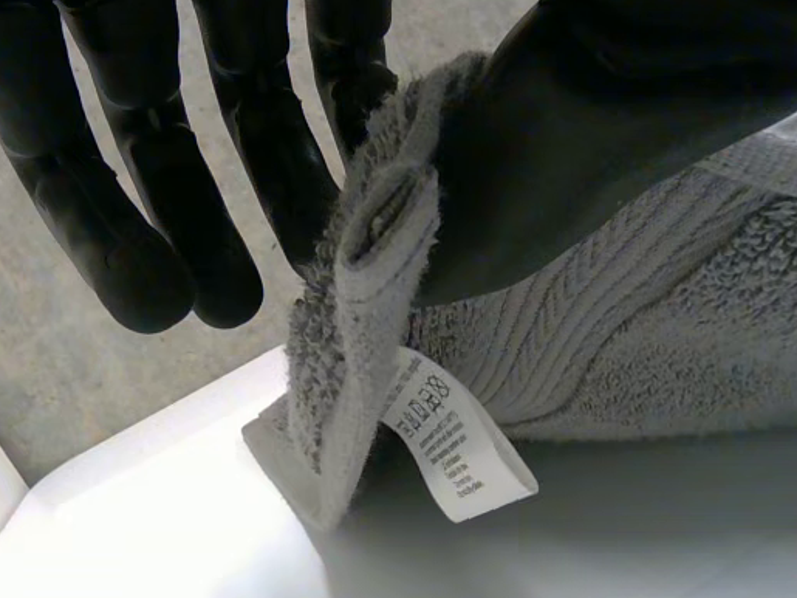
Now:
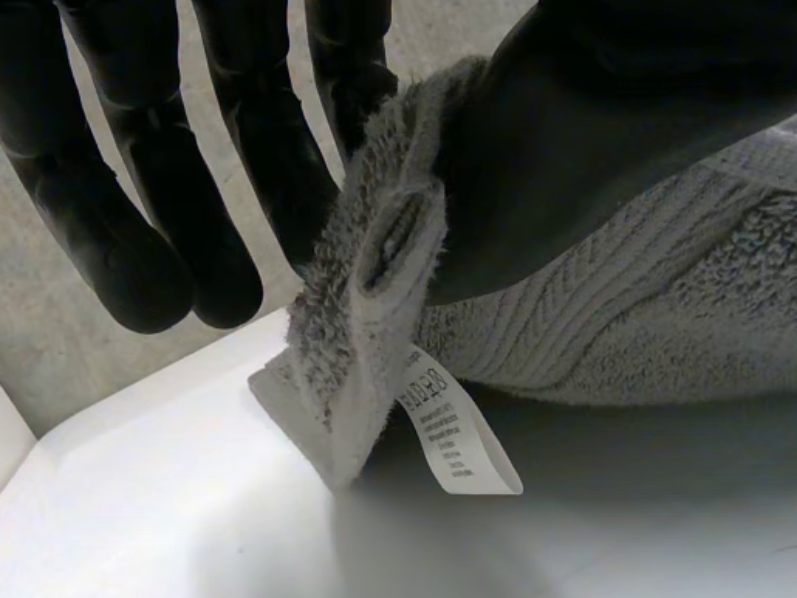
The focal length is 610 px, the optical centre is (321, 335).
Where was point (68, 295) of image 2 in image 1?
[60, 339]
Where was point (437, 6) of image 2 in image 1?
[422, 48]
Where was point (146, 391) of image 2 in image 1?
[139, 436]
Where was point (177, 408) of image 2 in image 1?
[170, 456]
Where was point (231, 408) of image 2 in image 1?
[225, 457]
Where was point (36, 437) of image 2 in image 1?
[28, 486]
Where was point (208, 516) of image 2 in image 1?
[202, 579]
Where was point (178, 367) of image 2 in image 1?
[172, 411]
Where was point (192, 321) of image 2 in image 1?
[185, 363]
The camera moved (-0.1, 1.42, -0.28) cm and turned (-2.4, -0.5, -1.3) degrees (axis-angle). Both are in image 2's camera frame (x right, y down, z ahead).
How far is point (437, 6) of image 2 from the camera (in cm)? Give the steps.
Same point in image 1: (422, 48)
Lens distortion: small
Without the rotation = (422, 48) rotated by (2.4, 0.5, 1.3) degrees = (437, 18)
Parallax in y = 18 - 6 = 12 px
Pixels from centre = 18 - 335 = -317 px
Depth = (focal length · move down - pixels from centre · move ahead) / parallax = (610 · 1.42 - (-317) · (-0.28)) / 12 = (866.2 - 88.76) / 12 = 777.44 / 12 = 64.8 cm
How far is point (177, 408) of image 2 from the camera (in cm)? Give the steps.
Same point in image 1: (170, 456)
Lens distortion: small
Without the rotation = (170, 456) rotated by (2.4, 0.5, 1.3) degrees = (174, 426)
Parallax in y = 426 - 408 = 18 px
Pixels from centre = 426 - 335 = 91 px
Depth = (focal length · move down - pixels from centre · move ahead) / parallax = (610 · 1.42 - 91 · (-0.28)) / 18 = (866.2 - (-25.48)) / 18 = 891.68 / 18 = 49.5 cm
